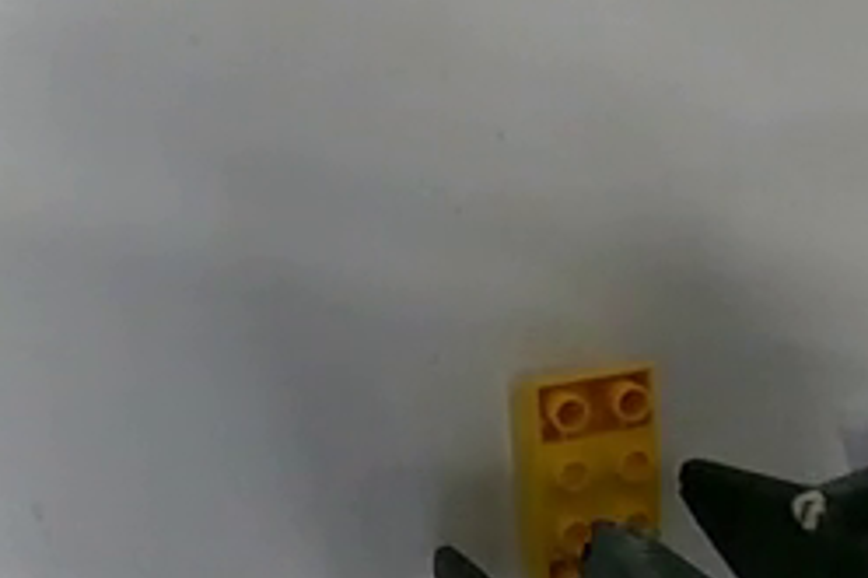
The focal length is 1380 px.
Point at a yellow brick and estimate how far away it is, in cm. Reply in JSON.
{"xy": [586, 425], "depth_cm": 34.0}
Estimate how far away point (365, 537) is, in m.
0.356
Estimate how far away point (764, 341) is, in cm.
36.2
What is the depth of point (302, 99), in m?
0.324
